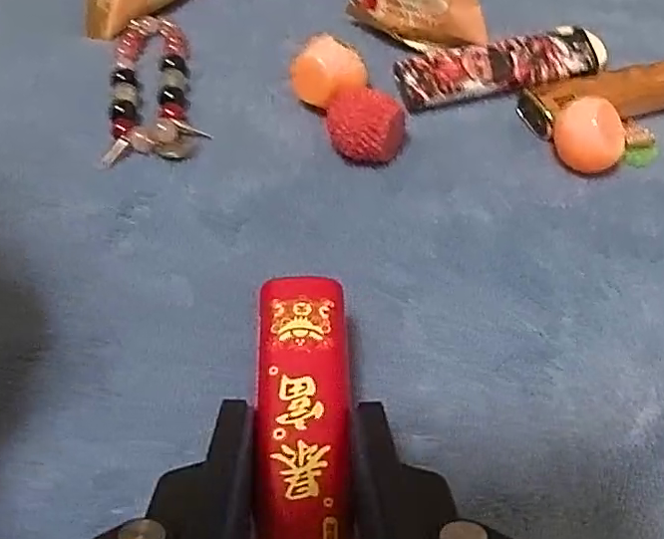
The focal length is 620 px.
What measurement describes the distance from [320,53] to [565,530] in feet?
0.51

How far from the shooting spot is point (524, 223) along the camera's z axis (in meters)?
0.17

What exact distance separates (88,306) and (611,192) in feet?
0.52

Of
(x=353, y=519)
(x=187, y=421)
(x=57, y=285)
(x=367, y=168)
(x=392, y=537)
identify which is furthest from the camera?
(x=367, y=168)

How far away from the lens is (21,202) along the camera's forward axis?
0.18 metres

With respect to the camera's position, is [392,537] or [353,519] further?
[353,519]

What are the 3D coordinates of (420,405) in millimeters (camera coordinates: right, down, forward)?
(21, 32, 140)

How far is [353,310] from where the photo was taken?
0.16m

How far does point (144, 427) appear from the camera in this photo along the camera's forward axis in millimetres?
137

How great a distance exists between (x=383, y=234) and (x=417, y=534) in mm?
101

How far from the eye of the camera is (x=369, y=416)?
112 millimetres

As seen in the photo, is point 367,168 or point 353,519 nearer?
point 353,519

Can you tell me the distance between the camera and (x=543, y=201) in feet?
0.58

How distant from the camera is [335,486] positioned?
10.7 cm

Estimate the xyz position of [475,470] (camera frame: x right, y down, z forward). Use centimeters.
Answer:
(3.3, 4.5, 13.1)

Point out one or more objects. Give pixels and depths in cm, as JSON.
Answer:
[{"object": "red lighter", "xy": [306, 445], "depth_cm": 11.1}, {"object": "blue blanket", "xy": [660, 366], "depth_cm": 14.3}]

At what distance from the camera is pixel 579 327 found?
0.15 m

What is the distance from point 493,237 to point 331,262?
46 mm
